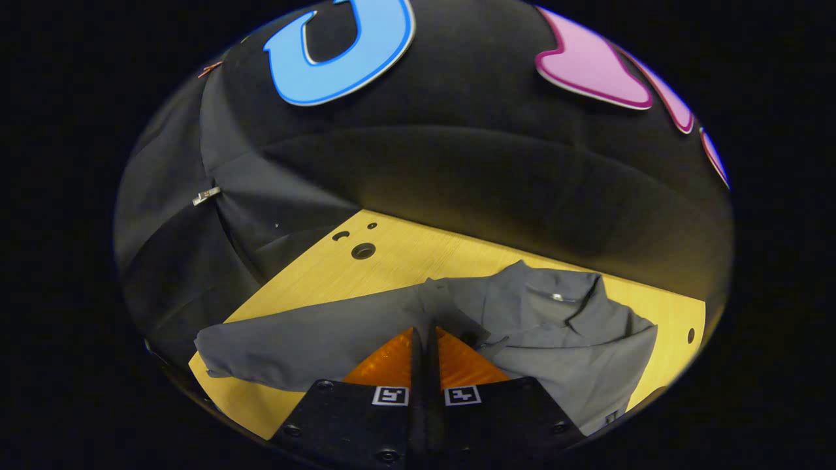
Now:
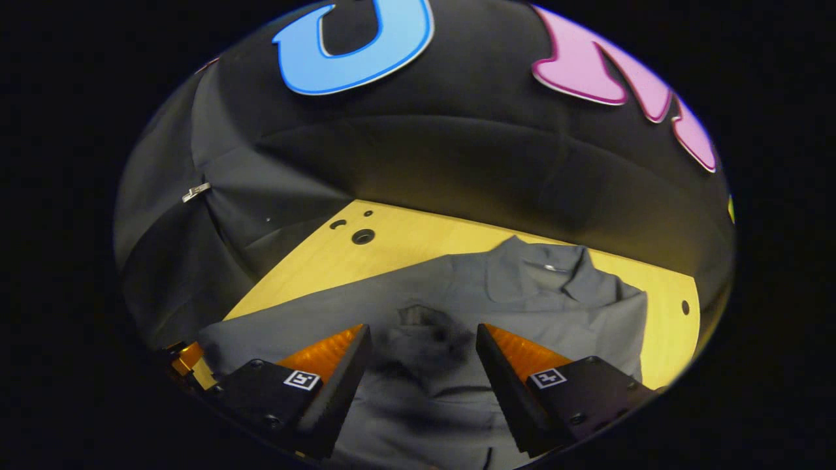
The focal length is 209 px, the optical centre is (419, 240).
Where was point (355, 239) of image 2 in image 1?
[355, 253]
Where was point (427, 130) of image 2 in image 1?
[422, 142]
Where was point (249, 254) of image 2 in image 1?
[258, 258]
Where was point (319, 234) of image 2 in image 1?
[321, 245]
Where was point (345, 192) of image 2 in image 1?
[351, 202]
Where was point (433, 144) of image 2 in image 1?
[430, 157]
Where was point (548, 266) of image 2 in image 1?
[556, 295]
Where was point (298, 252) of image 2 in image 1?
[299, 262]
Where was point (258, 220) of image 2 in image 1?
[267, 225]
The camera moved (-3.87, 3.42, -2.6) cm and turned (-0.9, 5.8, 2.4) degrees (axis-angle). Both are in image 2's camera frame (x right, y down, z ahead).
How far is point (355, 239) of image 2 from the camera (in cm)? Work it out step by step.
In image 1: (355, 253)
Lens distortion: small
Without the rotation = (355, 253) rotated by (0.9, -5.8, -2.4) degrees = (332, 253)
Shift in x = 332 − 355 = -23 px
Pixels from centre = 332 − 419 = -87 px
Depth = (focal length × move right − pixels from centre × move ahead) ÷ shift = (209 × (-3.87) − (-87) × (-2.6)) ÷ (-23) = (-808.83 − 226.2) ÷ (-23) = -1035.03 ÷ (-23) = 45.0 cm
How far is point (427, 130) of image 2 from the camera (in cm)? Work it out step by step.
In image 1: (422, 142)
Lens distortion: too large to triangulate
Depth by eye ≈ 26.6 cm
